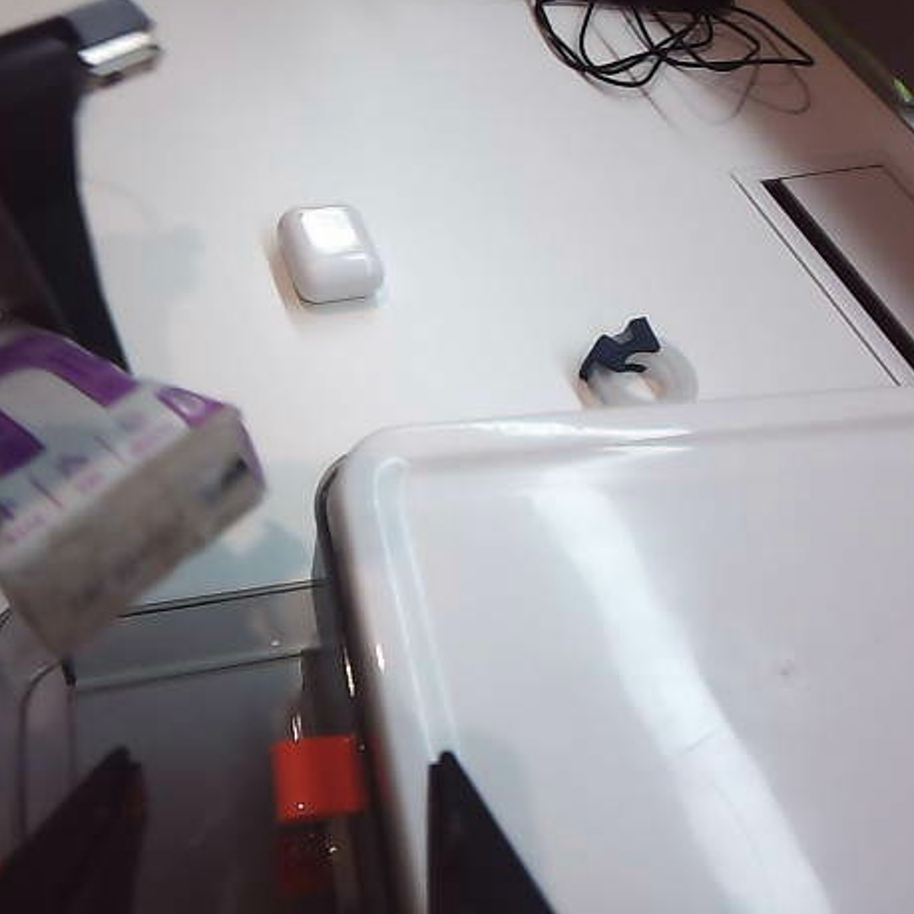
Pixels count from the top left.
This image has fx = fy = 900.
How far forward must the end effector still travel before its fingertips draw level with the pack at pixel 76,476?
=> 6.7 centimetres
